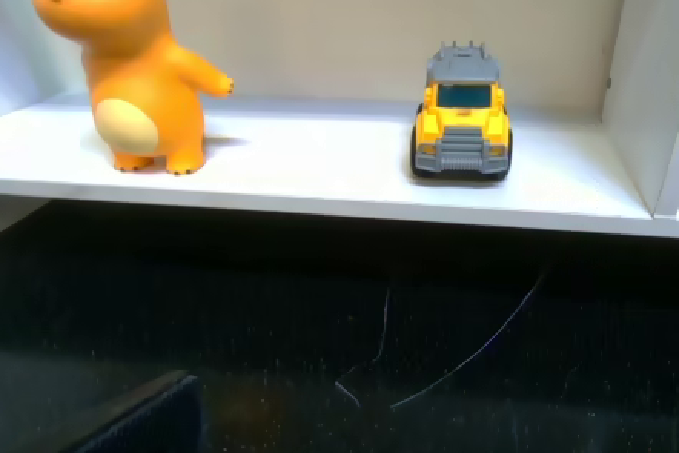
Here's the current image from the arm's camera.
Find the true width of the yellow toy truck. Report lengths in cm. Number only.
5.2
